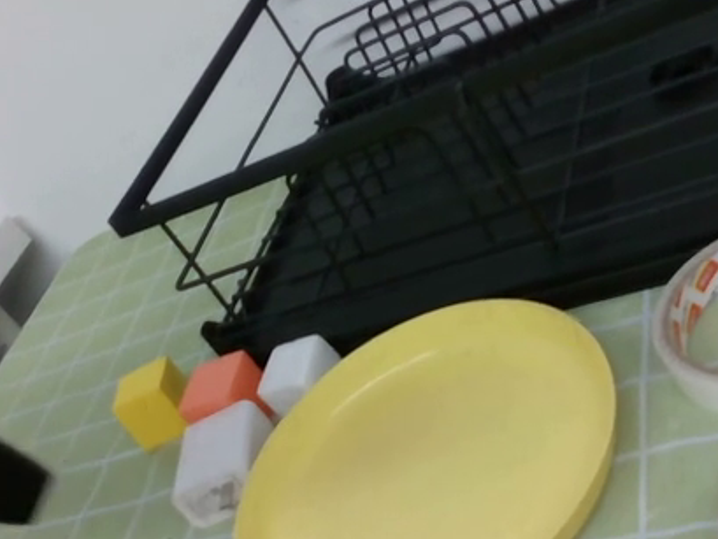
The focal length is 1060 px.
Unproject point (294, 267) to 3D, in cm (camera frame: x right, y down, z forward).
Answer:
(-4.0, -0.1, 65.8)

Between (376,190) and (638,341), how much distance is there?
239 millimetres

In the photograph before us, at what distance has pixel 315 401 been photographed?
536 mm

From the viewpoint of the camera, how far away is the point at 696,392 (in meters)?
0.42

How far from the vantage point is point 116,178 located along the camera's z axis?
3.127 ft

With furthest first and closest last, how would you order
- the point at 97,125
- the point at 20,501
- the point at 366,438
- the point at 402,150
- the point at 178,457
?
the point at 97,125 > the point at 402,150 > the point at 178,457 > the point at 366,438 > the point at 20,501

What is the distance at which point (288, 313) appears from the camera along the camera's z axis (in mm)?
612

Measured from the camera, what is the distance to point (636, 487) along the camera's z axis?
0.41 metres

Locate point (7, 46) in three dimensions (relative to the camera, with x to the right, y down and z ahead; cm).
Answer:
(-28.9, -18.3, 88.4)

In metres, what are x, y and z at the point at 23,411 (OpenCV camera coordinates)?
(-0.232, 0.098, 0.725)

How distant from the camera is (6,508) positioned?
376 millimetres

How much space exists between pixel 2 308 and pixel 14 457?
28.54 inches

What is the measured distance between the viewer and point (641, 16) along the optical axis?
0.41 metres

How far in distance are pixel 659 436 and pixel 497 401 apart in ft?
0.27

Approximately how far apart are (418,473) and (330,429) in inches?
2.74

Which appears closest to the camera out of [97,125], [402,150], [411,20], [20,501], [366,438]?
[20,501]

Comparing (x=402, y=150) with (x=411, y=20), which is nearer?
(x=402, y=150)

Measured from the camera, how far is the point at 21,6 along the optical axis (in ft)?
2.80

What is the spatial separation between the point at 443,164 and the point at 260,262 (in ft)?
0.41

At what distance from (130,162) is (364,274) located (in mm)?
403

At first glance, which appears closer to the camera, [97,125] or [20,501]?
[20,501]

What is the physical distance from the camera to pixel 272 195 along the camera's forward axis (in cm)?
76.0

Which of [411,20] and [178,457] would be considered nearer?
[178,457]
